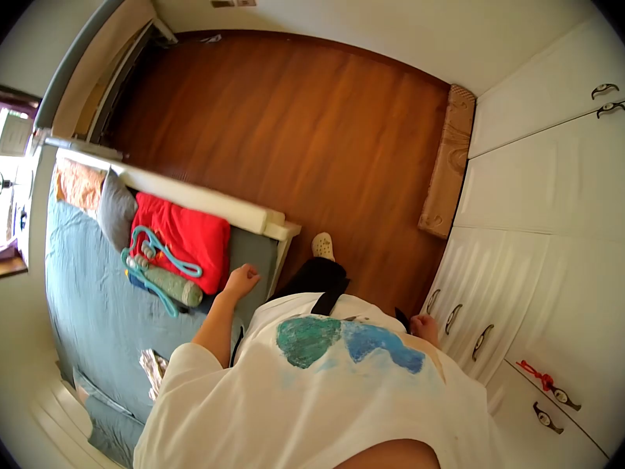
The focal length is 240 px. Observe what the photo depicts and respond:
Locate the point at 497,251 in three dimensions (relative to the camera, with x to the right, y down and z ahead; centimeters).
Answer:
(69.3, 5.6, 70.4)

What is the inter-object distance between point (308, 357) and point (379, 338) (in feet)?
0.327

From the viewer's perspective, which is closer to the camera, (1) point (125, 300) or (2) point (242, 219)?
(2) point (242, 219)

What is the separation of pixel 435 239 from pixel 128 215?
1.462 meters

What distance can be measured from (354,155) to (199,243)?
2.957ft

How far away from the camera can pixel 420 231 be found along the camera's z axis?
121.4cm

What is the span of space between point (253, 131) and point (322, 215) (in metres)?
0.624

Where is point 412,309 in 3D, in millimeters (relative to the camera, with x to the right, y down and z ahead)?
(544, 403, 1185)

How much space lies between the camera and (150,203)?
0.741 m

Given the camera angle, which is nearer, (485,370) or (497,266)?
(485,370)

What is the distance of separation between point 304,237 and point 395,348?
100.5cm

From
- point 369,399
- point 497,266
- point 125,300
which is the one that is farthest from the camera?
point 125,300

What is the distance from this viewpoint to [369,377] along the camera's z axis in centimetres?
19.9

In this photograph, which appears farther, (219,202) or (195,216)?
(219,202)

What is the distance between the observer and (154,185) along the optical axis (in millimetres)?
787

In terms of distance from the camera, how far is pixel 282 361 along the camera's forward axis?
216 mm

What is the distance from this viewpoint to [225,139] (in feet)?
4.141

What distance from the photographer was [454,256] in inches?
40.39

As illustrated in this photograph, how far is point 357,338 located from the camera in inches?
10.10

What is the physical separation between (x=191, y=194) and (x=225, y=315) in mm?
548

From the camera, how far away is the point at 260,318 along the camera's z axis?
0.448m

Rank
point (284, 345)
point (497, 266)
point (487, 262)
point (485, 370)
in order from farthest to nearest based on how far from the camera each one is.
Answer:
point (487, 262)
point (497, 266)
point (485, 370)
point (284, 345)

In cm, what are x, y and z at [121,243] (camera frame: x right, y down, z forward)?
(-79.9, 3.1, 76.9)
